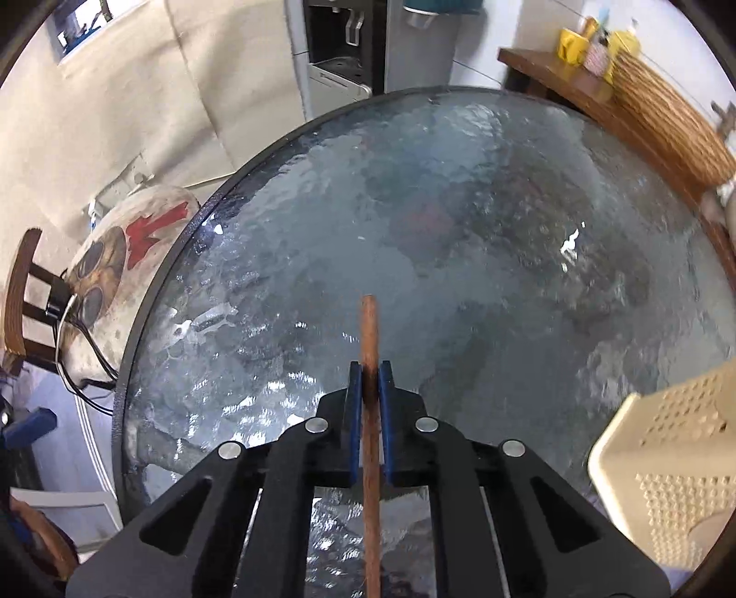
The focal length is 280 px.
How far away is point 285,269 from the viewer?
0.159 m

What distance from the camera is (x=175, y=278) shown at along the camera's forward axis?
0.520 feet

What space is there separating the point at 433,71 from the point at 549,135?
548 millimetres

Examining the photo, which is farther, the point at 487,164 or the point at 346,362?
the point at 487,164

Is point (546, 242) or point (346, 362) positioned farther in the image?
point (546, 242)

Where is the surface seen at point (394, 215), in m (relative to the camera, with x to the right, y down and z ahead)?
(0.017, -0.051, 0.173)

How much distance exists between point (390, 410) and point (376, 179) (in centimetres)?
15.5

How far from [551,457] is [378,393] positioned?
0.349 feet

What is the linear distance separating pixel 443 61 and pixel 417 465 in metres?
0.853

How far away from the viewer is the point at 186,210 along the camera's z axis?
328mm

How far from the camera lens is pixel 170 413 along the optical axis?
4.88 inches

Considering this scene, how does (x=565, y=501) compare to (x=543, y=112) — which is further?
(x=543, y=112)

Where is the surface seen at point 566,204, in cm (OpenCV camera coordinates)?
(16.1, -7.6, 18.0)

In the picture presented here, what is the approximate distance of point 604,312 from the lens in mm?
143

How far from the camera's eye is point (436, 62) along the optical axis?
54.1 centimetres

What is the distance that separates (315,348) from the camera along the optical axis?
14.0 centimetres

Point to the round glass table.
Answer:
[460,193]

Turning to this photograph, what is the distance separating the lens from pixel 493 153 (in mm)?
202
